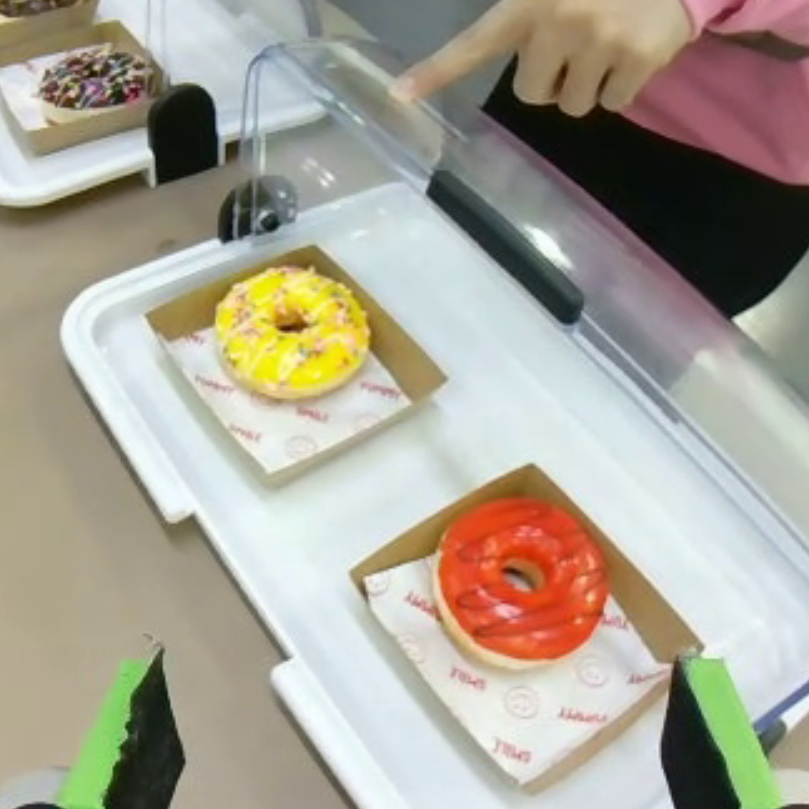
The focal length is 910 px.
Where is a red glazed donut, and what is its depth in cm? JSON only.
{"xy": [519, 577], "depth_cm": 47.1}
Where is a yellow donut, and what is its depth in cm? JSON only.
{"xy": [291, 326], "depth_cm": 55.2}
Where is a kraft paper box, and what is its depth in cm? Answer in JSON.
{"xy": [547, 720], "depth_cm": 44.0}
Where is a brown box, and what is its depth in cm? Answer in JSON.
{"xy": [647, 609], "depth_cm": 46.8}
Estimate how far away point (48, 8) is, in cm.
75.9
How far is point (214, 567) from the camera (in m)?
0.477
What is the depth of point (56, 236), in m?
0.612
